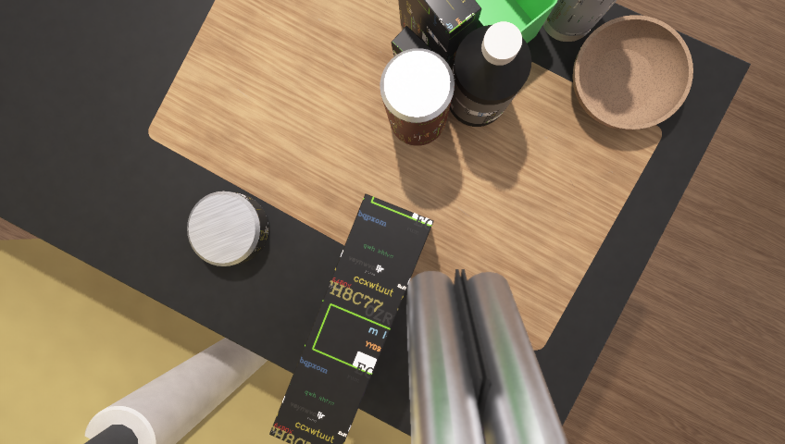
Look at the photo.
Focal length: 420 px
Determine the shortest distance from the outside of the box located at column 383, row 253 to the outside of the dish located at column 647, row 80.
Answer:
approximately 8.1 inches
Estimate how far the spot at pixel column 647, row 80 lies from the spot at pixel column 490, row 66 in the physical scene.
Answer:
approximately 9.3 inches
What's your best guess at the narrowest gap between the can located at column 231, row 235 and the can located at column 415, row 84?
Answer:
approximately 7.0 inches
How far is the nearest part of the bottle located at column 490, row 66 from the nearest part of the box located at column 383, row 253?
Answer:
approximately 4.7 inches
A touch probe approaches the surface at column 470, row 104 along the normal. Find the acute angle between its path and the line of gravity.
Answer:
approximately 90 deg
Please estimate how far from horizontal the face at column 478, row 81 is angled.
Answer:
approximately 55 deg
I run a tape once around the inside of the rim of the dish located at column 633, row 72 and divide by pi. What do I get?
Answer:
approximately 4.4 inches
